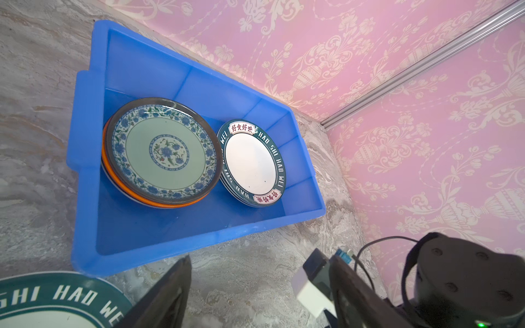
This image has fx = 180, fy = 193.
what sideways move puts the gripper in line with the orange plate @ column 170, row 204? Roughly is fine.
To line the gripper up with the orange plate @ column 170, row 204, it needs to move 108 mm left.
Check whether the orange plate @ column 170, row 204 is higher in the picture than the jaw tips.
Yes.
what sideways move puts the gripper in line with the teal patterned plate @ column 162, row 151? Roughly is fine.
To line the gripper up with the teal patterned plate @ column 162, row 151, it needs to move 134 mm left.
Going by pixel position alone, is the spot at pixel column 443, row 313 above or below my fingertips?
In the image, the spot at pixel column 443, row 313 is below the fingertips.
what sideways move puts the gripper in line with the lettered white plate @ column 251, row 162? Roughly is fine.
To line the gripper up with the lettered white plate @ column 251, row 162, it needs to move 16 mm left.
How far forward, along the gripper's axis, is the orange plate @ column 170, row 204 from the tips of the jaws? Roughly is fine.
The axial distance from the jaws to the orange plate @ column 170, row 204 is 118 mm.
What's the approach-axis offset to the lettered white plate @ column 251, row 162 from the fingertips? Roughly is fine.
Along the gripper's pointing direction, the lettered white plate @ column 251, row 162 lies ahead of the fingertips by 289 mm.
